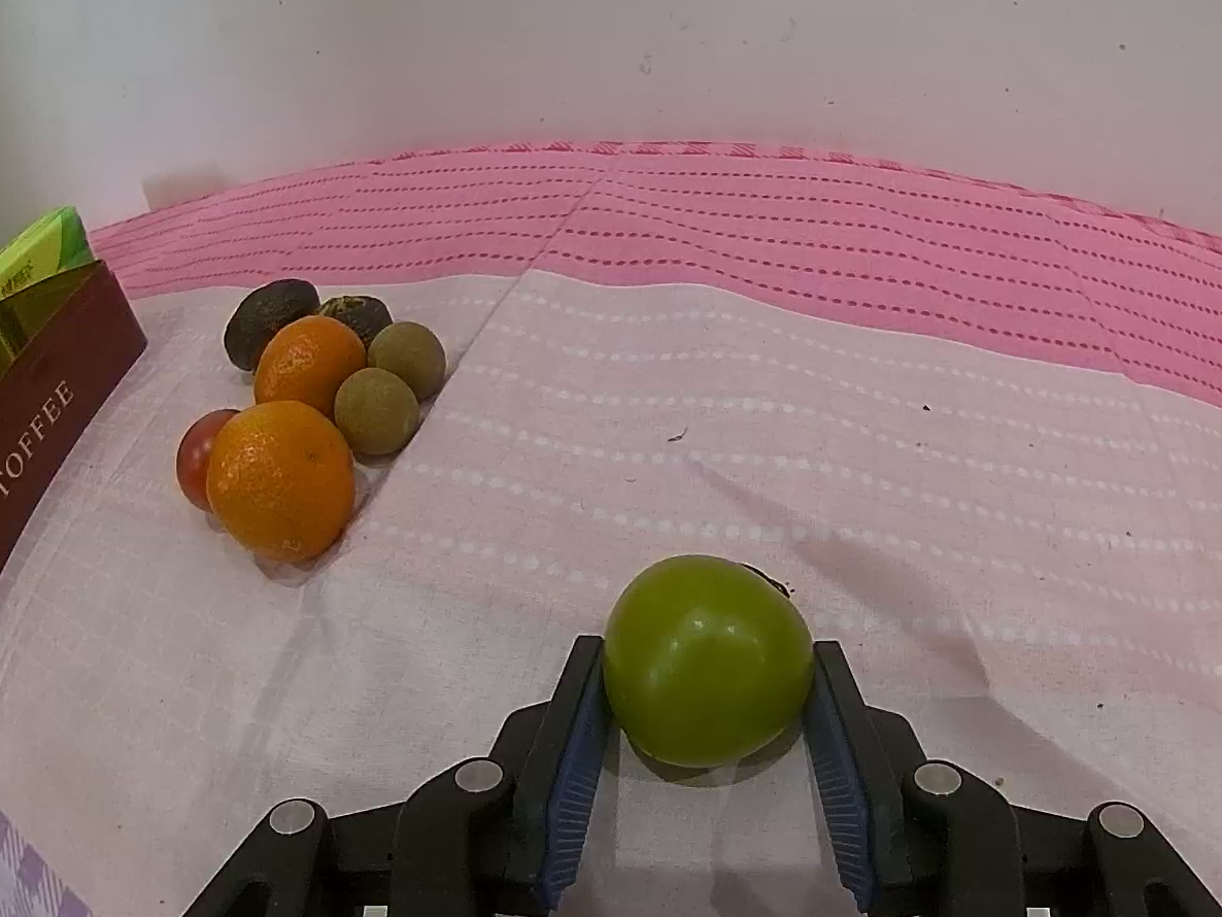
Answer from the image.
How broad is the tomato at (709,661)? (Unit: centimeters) 3.6
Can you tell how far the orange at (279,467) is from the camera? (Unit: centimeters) 12.7
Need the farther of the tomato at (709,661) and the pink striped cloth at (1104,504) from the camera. pink striped cloth
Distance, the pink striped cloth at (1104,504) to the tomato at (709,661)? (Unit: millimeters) 132
